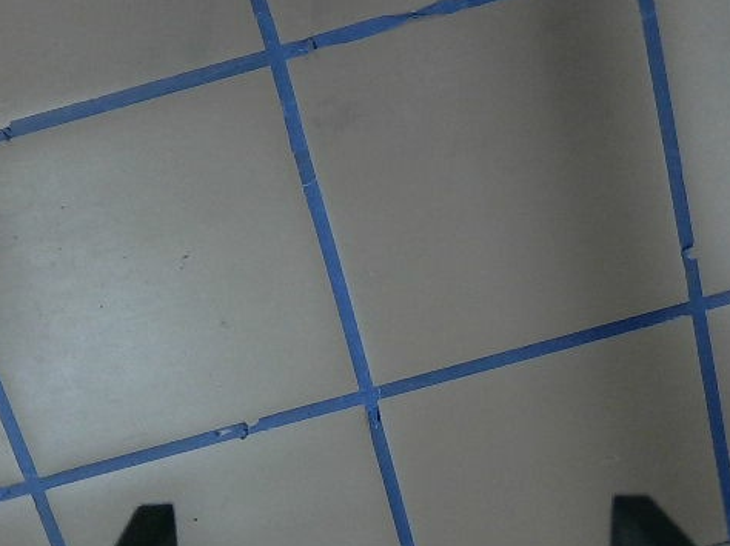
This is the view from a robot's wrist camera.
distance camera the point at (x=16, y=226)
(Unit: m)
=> 0.464
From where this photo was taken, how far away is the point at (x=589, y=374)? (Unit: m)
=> 0.524
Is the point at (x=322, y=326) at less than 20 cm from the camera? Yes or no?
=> no
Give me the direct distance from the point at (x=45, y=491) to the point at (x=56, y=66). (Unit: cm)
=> 29.8
